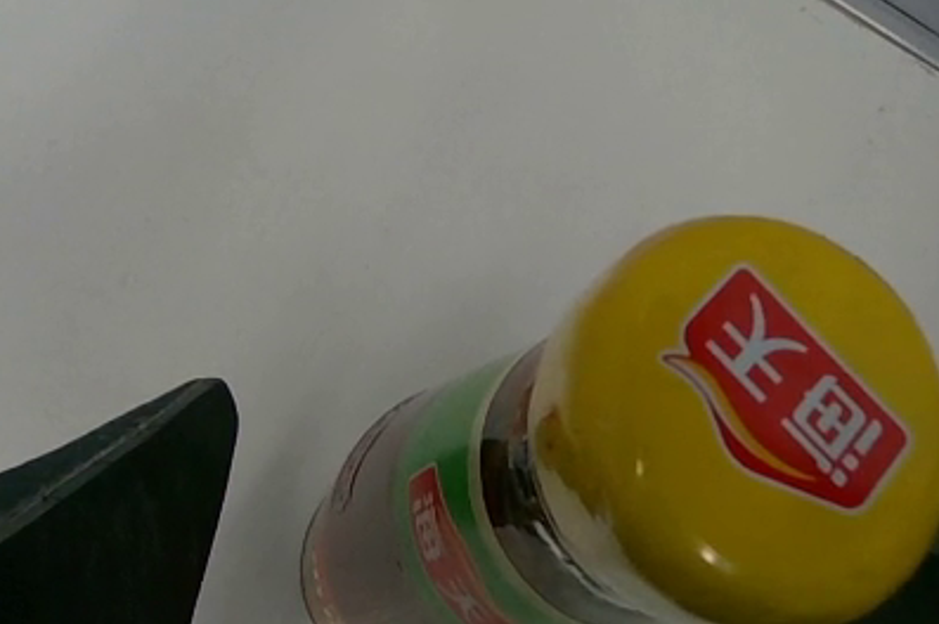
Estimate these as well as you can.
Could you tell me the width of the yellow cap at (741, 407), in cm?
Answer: about 3.2 cm
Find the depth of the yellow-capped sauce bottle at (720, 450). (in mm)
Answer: about 65 mm
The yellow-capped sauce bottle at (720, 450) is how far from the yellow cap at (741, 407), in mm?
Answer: about 4 mm
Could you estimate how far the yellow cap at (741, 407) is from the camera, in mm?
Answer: about 66 mm
